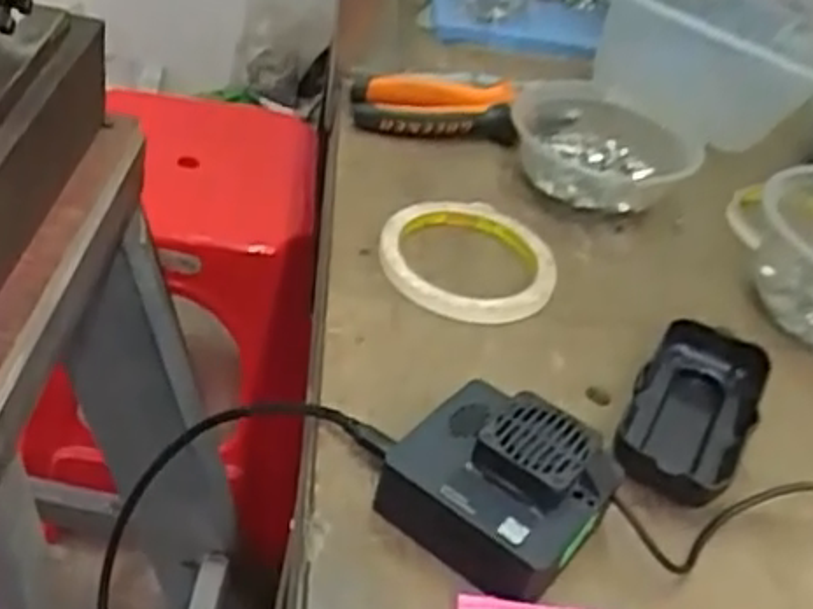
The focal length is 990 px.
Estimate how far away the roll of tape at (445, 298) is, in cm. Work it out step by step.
Edge pixels: (379, 262), (556, 263)
True span ≈ 9.8 cm
Apparent span = √((556 − 379)² + (263 − 262)²) = 177 px
Depth = focal length × true span / apparent span = 990 × 9.8 / 177 = 54.8 cm
